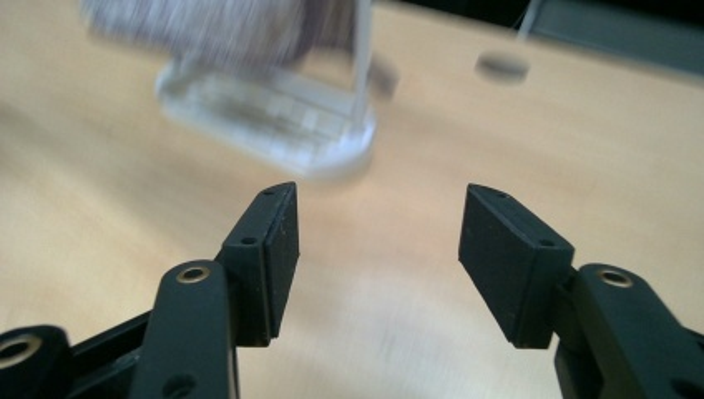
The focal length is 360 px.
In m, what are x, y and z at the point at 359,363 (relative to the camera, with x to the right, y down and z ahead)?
(0.003, 0.070, 0.154)

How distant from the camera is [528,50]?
380 mm

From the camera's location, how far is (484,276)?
0.312 ft

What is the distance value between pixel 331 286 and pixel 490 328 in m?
0.077

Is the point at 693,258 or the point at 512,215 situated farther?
the point at 693,258

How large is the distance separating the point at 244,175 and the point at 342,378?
13.4 centimetres

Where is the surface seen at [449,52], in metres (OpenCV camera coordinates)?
(0.099, -0.148, 0.364)

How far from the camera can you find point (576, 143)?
26.8 centimetres

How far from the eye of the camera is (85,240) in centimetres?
18.9

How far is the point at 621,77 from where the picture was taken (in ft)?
1.146

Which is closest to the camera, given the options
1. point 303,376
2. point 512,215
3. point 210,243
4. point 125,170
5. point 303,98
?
point 512,215

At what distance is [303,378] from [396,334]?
0.044 meters

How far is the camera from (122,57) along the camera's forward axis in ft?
1.057

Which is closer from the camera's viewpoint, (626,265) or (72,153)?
(626,265)

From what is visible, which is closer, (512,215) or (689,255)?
(512,215)

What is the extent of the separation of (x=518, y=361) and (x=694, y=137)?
0.868ft

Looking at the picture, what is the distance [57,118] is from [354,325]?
0.259 m

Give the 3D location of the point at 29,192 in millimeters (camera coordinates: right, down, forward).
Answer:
(-189, -4, 210)

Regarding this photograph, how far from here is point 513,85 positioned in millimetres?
325

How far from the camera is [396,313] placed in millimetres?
169

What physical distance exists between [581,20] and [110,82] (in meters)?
1.583

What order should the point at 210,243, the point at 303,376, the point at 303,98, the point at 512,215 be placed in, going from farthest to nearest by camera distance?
the point at 303,98, the point at 210,243, the point at 303,376, the point at 512,215

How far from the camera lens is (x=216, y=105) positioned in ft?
0.838
